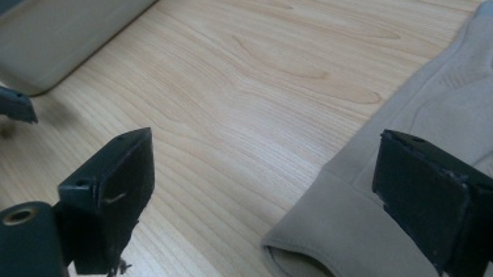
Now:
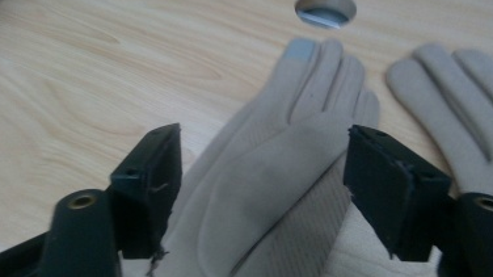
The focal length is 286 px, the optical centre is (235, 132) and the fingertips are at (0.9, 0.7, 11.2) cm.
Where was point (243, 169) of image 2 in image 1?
[448, 104]
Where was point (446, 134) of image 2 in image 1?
out of view
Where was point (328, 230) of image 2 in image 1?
out of view
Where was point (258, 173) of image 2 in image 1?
[467, 107]
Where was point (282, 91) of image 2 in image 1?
[482, 42]
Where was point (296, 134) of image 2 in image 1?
out of view
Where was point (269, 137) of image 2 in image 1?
[472, 80]
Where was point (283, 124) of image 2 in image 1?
[489, 70]
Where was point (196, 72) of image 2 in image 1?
[372, 33]
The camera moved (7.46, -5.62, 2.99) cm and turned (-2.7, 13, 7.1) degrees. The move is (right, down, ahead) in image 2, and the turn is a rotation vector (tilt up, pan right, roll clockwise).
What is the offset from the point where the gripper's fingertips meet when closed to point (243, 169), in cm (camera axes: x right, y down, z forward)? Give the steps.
Same point in image 1: (448, 104)
Lens distortion: small
Corrected for the turn = (448, 104) rotated by (2.7, -13, -7.1) degrees = (357, 75)
Disparity in x = 357 - 243 = 114 px
Pixels from centre = 357 - 235 = 122 px
Depth = (focal length * move right - pixels from centre * move ahead) / disparity = (286 * 7.46 - 122 * 2.99) / 114 = (2133.56 - 364.78) / 114 = 1768.78 / 114 = 15.5 cm
Right of the camera = (x - centre x) * depth / focal length = (243 - 235) * 15.5 / 286 = 0.4 cm
Down from the camera = (y - centre y) * depth / focal length = (169 - 132) * 15.5 / 286 = 2.0 cm
From the fingertips = (right, down, depth) - fingertips = (0.4, 2.0, 15.5) - (0.9, 0.7, 11.2) = (-0.5, 1.3, 4.3) cm
If I closed now, would that point be between the fingertips? no
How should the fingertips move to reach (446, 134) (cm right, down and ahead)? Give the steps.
Same point in image 1: out of view, so can't triangulate
Estimated depth ~ 15.7 cm
Right of the camera = (x - centre x) * depth / focal length = (446 - 235) * 15.7 / 286 = 11.6 cm
Down from the camera = (y - centre y) * depth / focal length = (134 - 132) * 15.7 / 286 = 0.1 cm
From the fingertips = (right, down, depth) - fingertips = (11.6, 0.1, 15.7) - (0.9, 0.7, 11.2) = (10.7, -0.6, 4.5) cm
If I closed now, would that point be between the fingertips? no
